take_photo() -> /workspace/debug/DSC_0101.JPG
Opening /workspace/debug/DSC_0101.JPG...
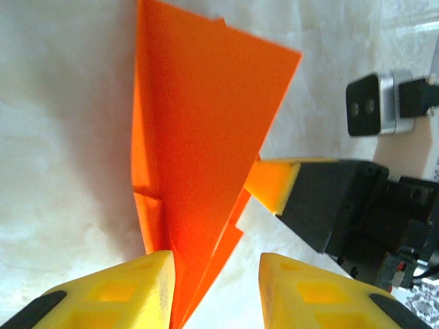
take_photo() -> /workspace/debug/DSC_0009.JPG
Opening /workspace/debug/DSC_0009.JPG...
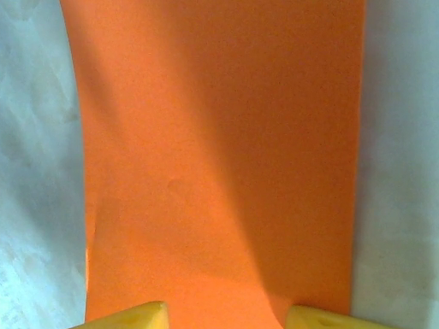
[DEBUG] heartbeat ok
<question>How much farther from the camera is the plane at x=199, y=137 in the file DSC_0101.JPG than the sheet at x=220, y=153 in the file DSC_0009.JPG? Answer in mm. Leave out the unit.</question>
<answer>36</answer>
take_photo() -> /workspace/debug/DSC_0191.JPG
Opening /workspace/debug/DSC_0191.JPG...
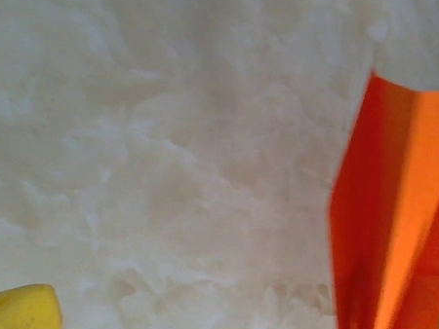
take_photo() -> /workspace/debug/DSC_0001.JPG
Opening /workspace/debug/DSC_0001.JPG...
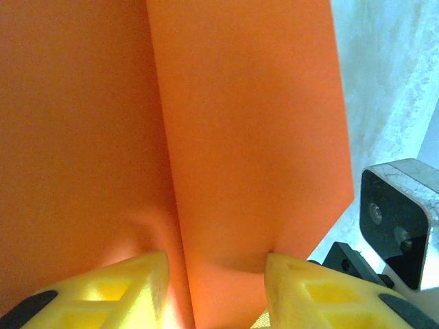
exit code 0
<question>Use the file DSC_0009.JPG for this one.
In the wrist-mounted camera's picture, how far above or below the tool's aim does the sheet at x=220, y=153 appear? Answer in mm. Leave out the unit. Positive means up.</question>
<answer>43</answer>
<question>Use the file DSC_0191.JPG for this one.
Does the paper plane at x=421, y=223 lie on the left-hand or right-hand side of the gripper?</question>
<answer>right</answer>
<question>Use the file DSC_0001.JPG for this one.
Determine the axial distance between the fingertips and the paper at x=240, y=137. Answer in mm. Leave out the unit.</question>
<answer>6</answer>
